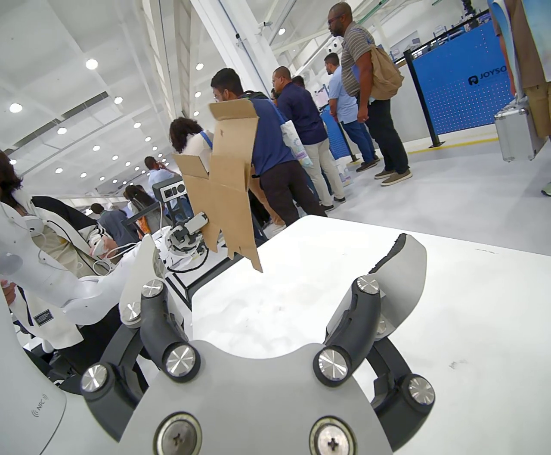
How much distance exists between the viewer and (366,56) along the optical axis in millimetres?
1692

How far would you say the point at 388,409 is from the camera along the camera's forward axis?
0.06 meters

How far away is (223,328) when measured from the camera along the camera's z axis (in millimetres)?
545

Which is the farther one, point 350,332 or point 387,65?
point 387,65

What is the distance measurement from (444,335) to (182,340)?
1.179 ft

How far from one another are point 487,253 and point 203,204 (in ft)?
1.61

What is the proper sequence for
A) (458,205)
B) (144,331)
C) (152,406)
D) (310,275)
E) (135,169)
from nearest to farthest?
(152,406) → (144,331) → (310,275) → (458,205) → (135,169)

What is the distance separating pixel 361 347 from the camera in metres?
0.07

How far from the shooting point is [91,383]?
0.06 metres

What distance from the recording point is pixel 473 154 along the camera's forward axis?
6.160ft

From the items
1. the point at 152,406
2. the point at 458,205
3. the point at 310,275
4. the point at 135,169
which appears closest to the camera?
the point at 152,406

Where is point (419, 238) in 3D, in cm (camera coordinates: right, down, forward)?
(34.3, 4.1, 44.5)

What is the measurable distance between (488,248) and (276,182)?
1351mm

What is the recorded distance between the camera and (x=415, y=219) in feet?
5.21

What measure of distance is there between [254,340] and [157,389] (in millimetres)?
456

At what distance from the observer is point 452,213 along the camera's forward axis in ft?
4.64

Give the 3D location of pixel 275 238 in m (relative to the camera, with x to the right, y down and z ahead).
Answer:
(0.036, 0.079, 0.900)

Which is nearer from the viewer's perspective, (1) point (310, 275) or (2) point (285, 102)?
(1) point (310, 275)

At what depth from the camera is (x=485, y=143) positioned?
1.92 m

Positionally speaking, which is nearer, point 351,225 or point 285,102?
point 351,225

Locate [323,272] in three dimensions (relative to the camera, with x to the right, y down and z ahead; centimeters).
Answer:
(14.6, 13.6, 52.6)

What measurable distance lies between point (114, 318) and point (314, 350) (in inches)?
35.63

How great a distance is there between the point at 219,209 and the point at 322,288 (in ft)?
1.04
